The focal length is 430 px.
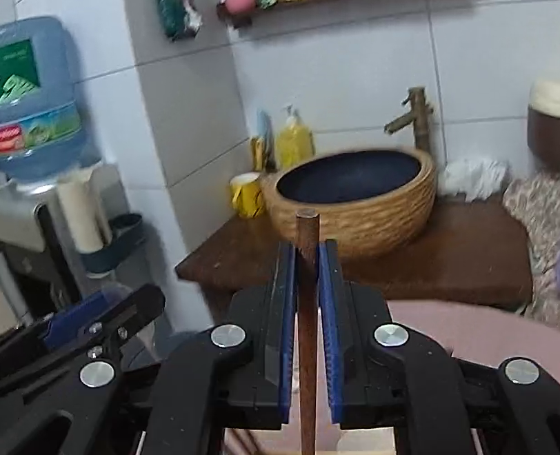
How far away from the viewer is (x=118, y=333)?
0.182 m

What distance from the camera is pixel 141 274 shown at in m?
1.127

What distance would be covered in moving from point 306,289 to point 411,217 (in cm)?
73.7

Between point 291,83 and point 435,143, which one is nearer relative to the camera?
point 435,143

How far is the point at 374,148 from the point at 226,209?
0.440m

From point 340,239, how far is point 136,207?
0.561 meters

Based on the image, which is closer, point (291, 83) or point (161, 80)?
point (161, 80)

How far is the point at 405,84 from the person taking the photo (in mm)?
1016

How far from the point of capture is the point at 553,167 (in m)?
0.788

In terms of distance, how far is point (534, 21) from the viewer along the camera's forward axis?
796 millimetres

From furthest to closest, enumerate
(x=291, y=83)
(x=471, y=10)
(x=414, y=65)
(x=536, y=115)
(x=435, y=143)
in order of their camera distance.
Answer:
(x=291, y=83) → (x=435, y=143) → (x=414, y=65) → (x=471, y=10) → (x=536, y=115)

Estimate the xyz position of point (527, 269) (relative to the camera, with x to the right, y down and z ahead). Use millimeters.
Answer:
(448, 95, 686)

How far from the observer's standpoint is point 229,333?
8.6 cm

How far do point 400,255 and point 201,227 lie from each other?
1.705ft

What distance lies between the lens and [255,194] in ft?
3.846

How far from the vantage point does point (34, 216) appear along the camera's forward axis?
819 mm

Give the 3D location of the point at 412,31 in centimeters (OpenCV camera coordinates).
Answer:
(33.1, -48.2, 94.0)

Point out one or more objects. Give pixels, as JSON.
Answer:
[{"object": "dark brown wooden chopstick", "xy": [307, 363]}]
